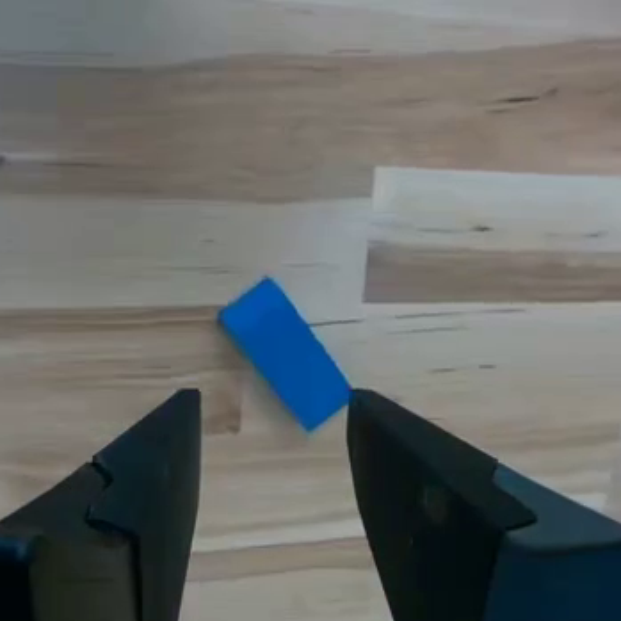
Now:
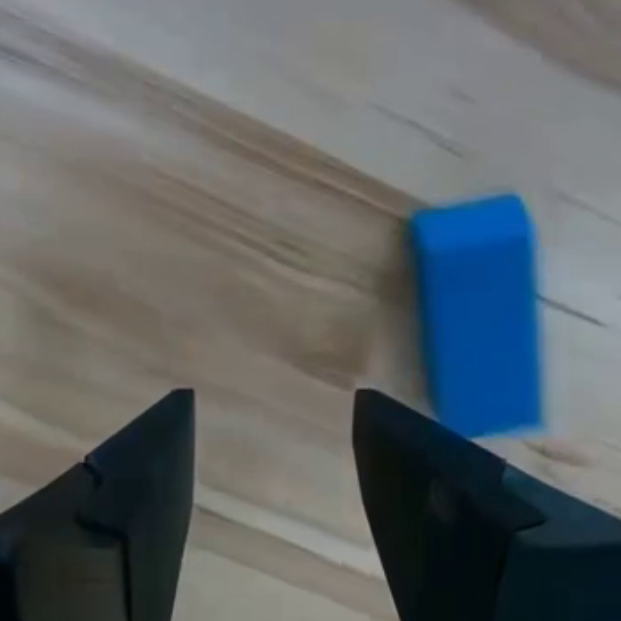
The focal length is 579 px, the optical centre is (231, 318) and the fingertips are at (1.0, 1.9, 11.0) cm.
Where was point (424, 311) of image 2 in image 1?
[255, 364]
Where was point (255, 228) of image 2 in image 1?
[128, 366]
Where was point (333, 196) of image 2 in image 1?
[166, 326]
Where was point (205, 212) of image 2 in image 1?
[95, 371]
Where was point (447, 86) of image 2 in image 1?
[191, 240]
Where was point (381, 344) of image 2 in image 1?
[243, 393]
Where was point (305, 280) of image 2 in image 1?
[177, 380]
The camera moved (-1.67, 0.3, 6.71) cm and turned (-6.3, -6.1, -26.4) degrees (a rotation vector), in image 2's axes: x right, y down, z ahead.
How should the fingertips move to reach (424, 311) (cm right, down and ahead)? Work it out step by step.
In image 1: (255, 364)
Lens distortion: small
With the camera's turn undone = (255, 364) rotated by (6.3, 6.1, 26.4) degrees = (306, 322)
Disparity in x = 306 − 424 = -118 px
Pixels from centre = 306 − 231 = 75 px
Depth = (focal length × move right − pixels from centre × move ahead) / disparity = (579 × (-1.67) − 75 × 6.71) / (-118) = (-966.93 − 503.25) / (-118) = -1470.18 / (-118) = 12.5 cm
Right of the camera = (x − centre x) × depth / focal length = (424 − 231) × 12.5 / 579 = 4.2 cm
Down from the camera = (y − centre y) × depth / focal length = (311 − 318) × 12.5 / 579 = -0.2 cm
From the fingertips = (right, down, depth) − fingertips = (4.2, -0.2, 12.5) − (1.0, 1.9, 11.0) = (3.2, -2.1, 1.5) cm
Between the fingers? no
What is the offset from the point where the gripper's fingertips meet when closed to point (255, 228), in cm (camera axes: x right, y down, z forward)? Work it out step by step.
In image 1: (128, 366)
Lens distortion: small
With the camera's turn undone = (128, 366) rotated by (6.3, 6.1, 26.4) degrees = (192, 268)
Disparity in x = 192 − 255 = -63 px
Pixels from centre = 192 − 231 = -39 px
Depth = (focal length × move right − pixels from centre × move ahead) / disparity = (579 × (-1.67) − (-39) × 6.71) / (-63) = (-966.93 − (-261.69)) / (-63) = -705.24 / (-63) = 11.2 cm
Right of the camera = (x − centre x) × depth / focal length = (255 − 231) × 11.2 / 579 = 0.5 cm
Down from the camera = (y − centre y) × depth / focal length = (228 − 318) × 11.2 / 579 = -1.7 cm
From the fingertips = (right, down, depth) − fingertips = (0.5, -1.7, 11.2) − (1.0, 1.9, 11.0) = (-0.5, -3.6, 0.2) cm
Between the fingers? no
